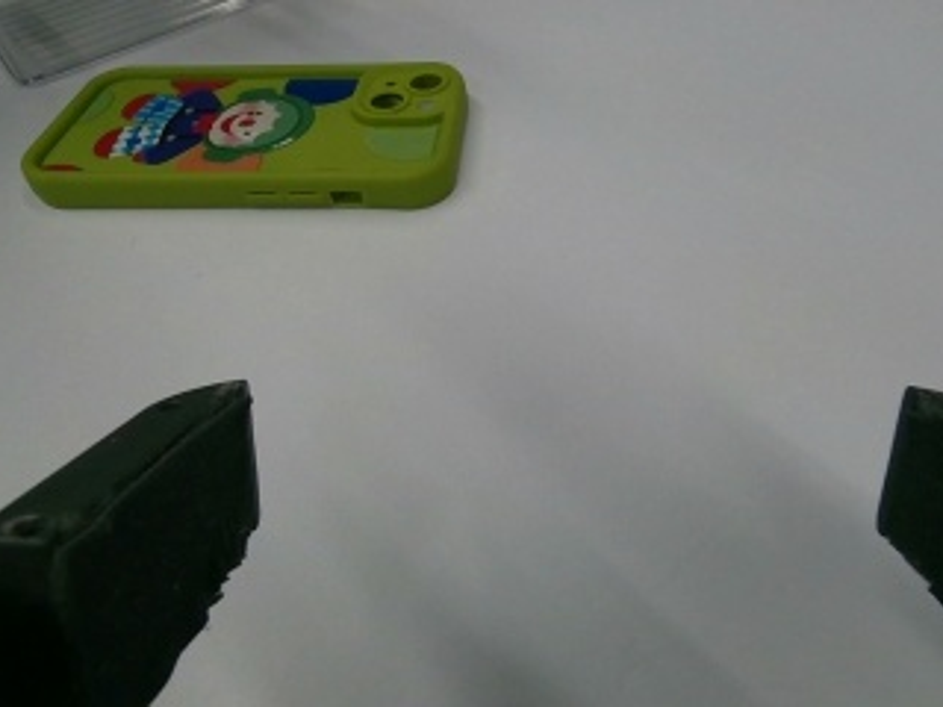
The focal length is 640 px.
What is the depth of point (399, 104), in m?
0.24
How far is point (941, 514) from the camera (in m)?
0.08
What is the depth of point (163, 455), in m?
0.07
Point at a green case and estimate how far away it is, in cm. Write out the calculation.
Position in the image: (172, 136)
Edge pixels: (42, 135), (461, 135)
Size in pixels = 461 - 42 = 419 px
Actual size ~ 15.4 cm
Distance = focal length * actual size / size in pixels = 640 * 15.4 / 419 = 23.5 cm
